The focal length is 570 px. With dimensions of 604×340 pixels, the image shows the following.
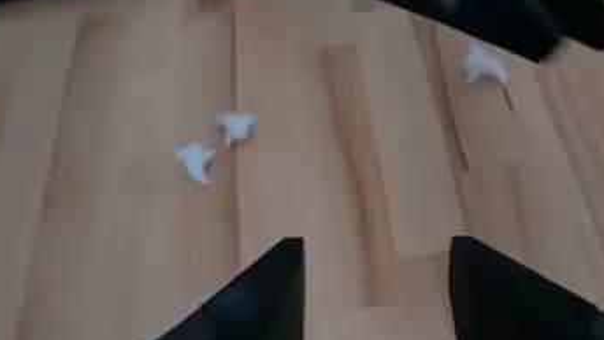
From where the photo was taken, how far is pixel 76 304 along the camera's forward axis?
1.141 feet

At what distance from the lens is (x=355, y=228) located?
344mm

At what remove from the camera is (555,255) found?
0.313 m

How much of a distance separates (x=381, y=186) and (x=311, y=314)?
0.298 feet

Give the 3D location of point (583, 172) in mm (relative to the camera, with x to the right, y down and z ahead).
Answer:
(170, 2, 337)

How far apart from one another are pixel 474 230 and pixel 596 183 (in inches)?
3.10

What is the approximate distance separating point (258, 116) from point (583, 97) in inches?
8.58

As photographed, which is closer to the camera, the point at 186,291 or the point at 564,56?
the point at 186,291

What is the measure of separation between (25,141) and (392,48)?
0.922ft

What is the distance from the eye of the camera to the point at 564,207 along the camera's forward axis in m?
0.328

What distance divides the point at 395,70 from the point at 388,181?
9.2 centimetres

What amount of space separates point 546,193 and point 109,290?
26.9 cm

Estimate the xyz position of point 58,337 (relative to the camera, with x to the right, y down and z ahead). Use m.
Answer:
(-0.142, 0.098, 0.338)

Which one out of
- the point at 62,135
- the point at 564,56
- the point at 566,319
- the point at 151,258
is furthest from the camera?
the point at 62,135

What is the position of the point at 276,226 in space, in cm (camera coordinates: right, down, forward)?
(-1.5, 3.5, 35.3)

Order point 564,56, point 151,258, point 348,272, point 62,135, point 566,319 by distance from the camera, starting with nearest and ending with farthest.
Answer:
point 566,319 → point 348,272 → point 151,258 → point 564,56 → point 62,135

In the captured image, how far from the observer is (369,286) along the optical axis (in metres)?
0.323

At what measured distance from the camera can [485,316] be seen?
0.085 metres

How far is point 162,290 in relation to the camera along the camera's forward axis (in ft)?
1.125

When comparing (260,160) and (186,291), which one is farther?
(260,160)

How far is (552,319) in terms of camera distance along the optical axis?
7.0 cm

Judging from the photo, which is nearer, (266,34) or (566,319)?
(566,319)

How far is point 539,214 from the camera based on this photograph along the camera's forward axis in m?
0.328
